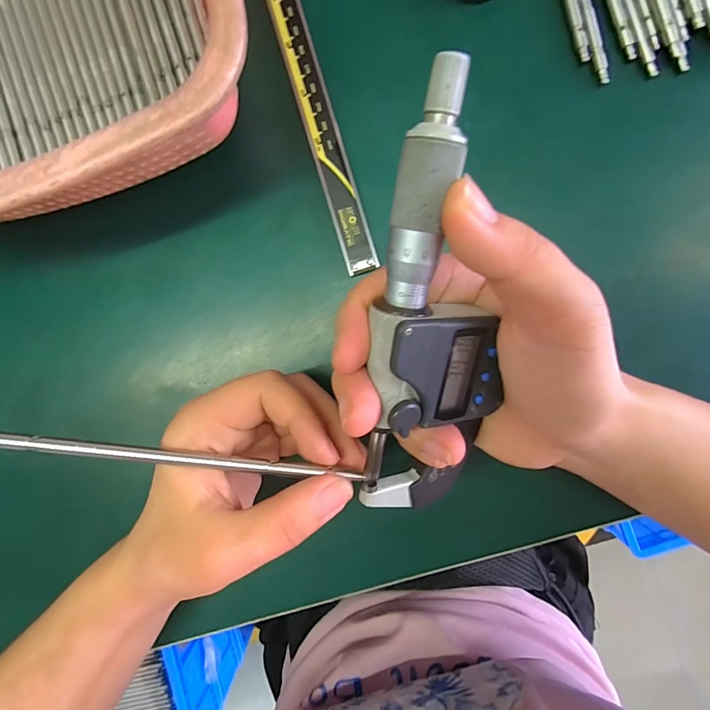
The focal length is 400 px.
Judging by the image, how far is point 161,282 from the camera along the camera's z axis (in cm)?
23.7

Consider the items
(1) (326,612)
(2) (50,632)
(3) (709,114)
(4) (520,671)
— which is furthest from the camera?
(1) (326,612)

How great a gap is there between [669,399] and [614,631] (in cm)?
142.6

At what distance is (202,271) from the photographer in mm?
235

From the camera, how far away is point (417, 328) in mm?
123

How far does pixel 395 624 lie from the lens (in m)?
0.28

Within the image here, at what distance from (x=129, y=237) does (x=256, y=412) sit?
0.14 metres

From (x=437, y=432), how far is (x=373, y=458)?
0.090 ft

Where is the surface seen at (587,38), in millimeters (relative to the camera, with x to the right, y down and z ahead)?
(114, -155, 198)

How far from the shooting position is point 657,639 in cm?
105.7

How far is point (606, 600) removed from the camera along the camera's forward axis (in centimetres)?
117.8

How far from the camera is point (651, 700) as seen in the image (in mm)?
1091

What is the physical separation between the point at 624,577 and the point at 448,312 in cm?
137.1

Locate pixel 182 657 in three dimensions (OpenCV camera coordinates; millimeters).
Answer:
(-307, 539, 719)

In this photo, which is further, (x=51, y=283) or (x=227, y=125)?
(x=51, y=283)

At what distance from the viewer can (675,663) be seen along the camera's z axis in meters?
1.02

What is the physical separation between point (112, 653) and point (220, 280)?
18.8 centimetres

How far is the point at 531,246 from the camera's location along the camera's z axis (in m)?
0.11

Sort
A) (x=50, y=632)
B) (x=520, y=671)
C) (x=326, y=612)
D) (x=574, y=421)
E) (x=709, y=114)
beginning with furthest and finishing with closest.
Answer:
(x=326, y=612)
(x=520, y=671)
(x=709, y=114)
(x=50, y=632)
(x=574, y=421)

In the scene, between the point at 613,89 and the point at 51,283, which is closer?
the point at 613,89

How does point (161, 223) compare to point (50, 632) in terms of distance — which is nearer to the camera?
point (50, 632)

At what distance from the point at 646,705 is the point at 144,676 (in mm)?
1301

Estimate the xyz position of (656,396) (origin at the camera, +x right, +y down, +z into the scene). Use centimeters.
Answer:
(11.2, 1.5, 14.9)
